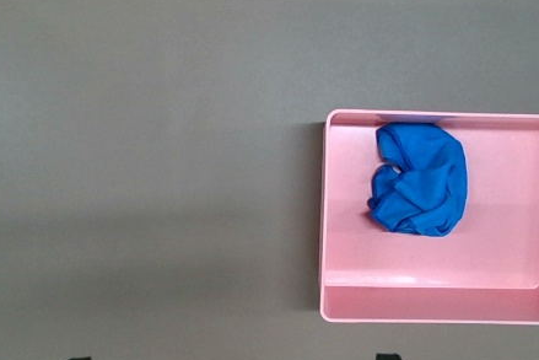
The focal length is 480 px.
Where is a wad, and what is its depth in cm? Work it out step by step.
Position in the image: (420, 181)
Edge pixels: (375, 173), (467, 184)
Apparent size = √((467 − 375)² + (184 − 173)²) = 93 px
Physical size ≈ 11.6 cm
Distance = focal length × physical size ÷ apparent size = 480 × 11.6 ÷ 93 = 59.9 cm
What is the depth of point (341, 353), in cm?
66.4
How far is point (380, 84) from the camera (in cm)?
61.8
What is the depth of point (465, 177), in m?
0.611
